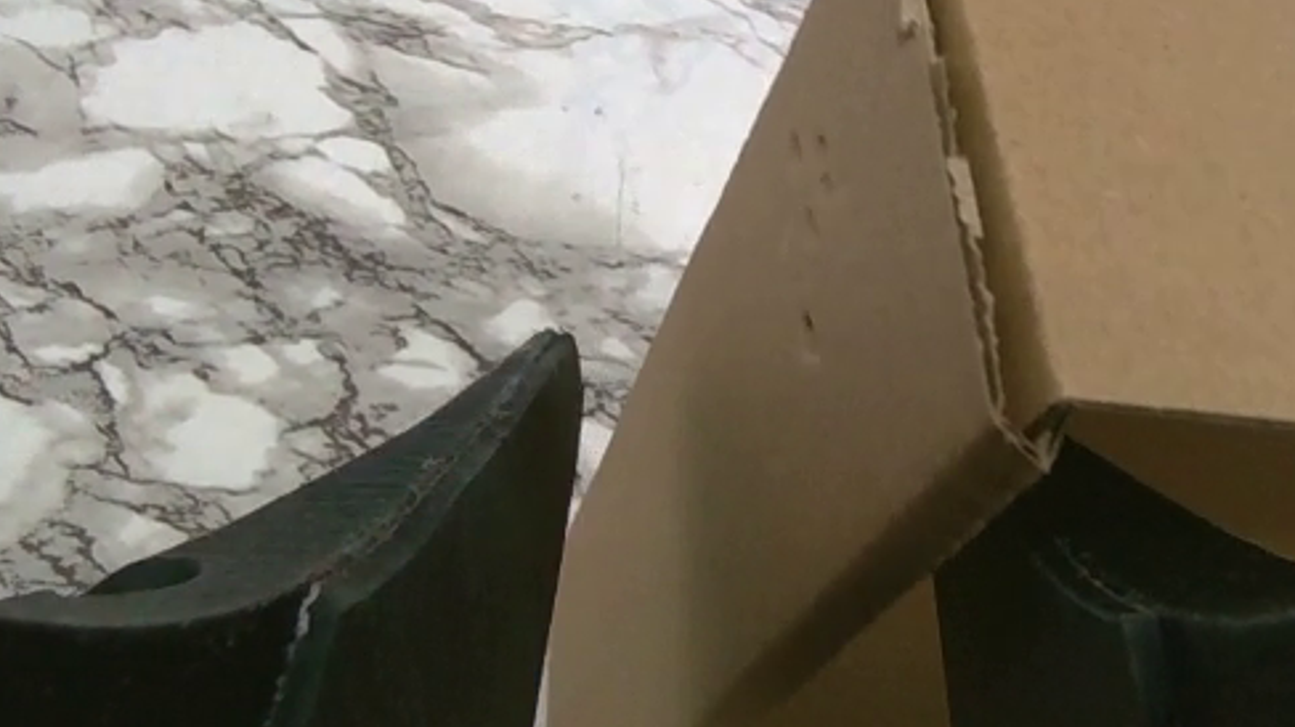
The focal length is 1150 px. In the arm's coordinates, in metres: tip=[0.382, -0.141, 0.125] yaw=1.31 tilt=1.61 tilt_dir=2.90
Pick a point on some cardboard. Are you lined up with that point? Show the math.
Cardboard: pixel (1206, 197)
Going straight down, the gripper lands at: (742, 357)
Gap right in the image ~ 0.024 m
Gap up in the image ~ -0.019 m, after correcting for the viewing angle (in raw pixels, the point is above the landing spot)
Image right, in the arm's axes = (cos(yaw), sin(yaw)) = (cos(1.31), sin(1.31)) = (0.258, 0.966)
Image up, in the arm's axes = (-sin(yaw), cos(yaw)) = (-0.966, 0.258)
Move = gap right * image right + gap up * image up = 0.024 * (0.258, 0.966) + (-0.019) * (-0.966, 0.258) = (0.025, 0.018) m
Target = tip + move = (0.382, -0.141) + (0.025, 0.018) = (0.407, -0.123) m
Distance to move = sqrt(0.025**2 + 0.018**2) = 0.031 m
Lined up (within 0.02 m)? 0.031 >= 0.02, so no
